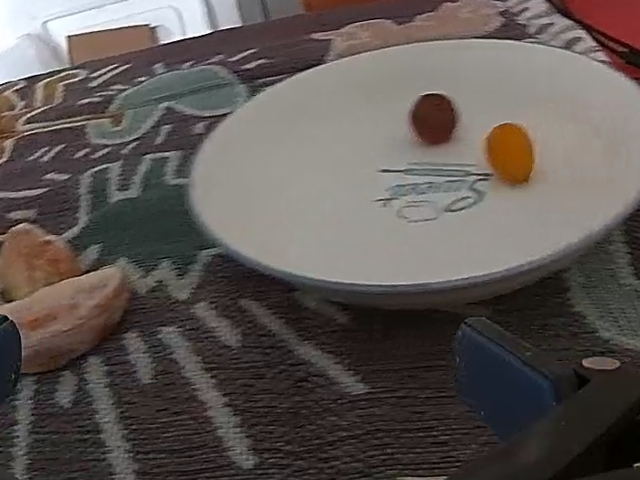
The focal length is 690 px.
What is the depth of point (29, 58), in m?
1.70
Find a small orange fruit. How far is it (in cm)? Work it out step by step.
Pixel: (510, 152)
Endpoints: (509, 122), (509, 185)
Size in the image = 185 - 122 = 63 px
Real size ~ 2.7 cm
Depth = focal length * real size / size in the image = 690 * 2.7 / 63 = 29.6 cm
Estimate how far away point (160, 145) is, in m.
0.42
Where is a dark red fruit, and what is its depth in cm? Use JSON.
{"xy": [432, 117], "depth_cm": 32.5}
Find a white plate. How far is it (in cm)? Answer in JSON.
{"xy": [304, 195], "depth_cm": 31.1}
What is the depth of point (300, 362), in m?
0.23
